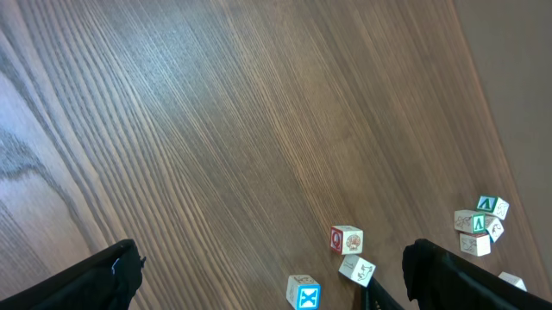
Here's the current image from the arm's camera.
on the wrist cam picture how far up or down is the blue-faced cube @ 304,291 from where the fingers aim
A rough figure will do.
On the wrist cam picture, the blue-faced cube @ 304,291 is away from where the fingers aim, vertically, by 216 mm down.
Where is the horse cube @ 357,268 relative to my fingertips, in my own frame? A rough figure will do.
To land the fingertips on the horse cube @ 357,268, translate the gripper 104 mm to the right, 213 mm down and 185 mm forward.
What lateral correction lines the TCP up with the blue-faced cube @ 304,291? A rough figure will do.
The TCP must translate sideways to align with the blue-faced cube @ 304,291, by 33 mm to the right.
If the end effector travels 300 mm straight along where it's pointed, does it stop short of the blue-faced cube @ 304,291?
nope
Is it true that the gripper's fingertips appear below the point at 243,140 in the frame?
Yep.
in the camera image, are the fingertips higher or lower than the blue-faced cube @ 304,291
The fingertips are higher in the camera image.
